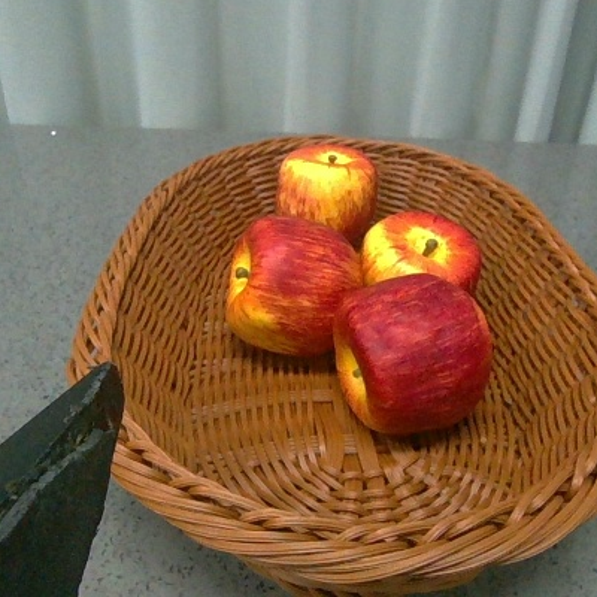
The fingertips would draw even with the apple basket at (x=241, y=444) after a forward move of 108 mm.
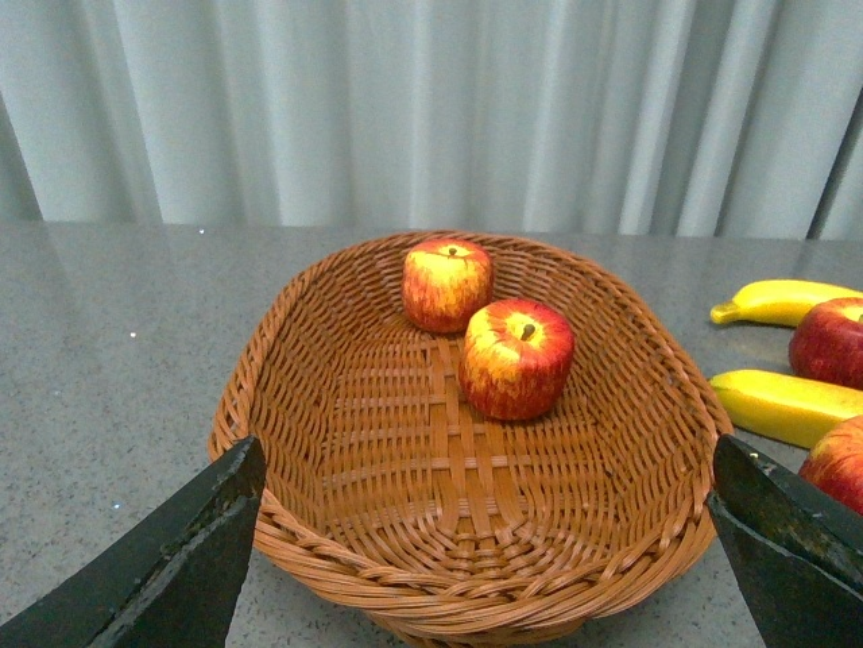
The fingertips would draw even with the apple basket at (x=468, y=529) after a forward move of 98 mm.
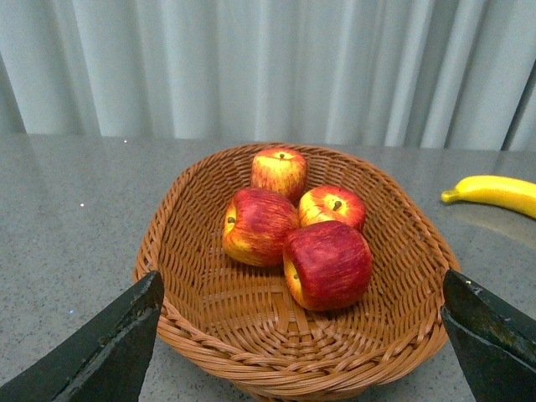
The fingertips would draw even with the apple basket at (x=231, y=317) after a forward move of 106 mm.
